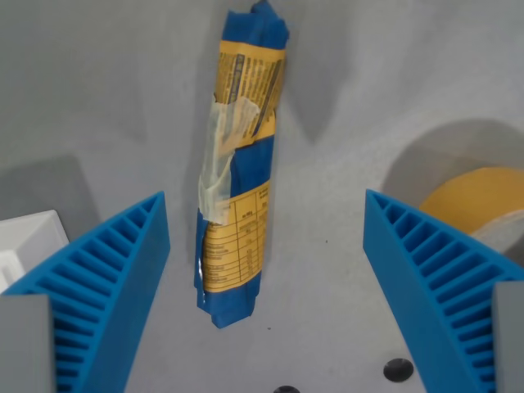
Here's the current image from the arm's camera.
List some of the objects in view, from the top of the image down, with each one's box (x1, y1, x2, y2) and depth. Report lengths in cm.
blue and yellow wrapper: [194, 1, 289, 328]; 23.5 cm
yellow tape roll: [419, 167, 524, 234]; 22.8 cm
white plastic box: [0, 210, 69, 292]; 23.2 cm

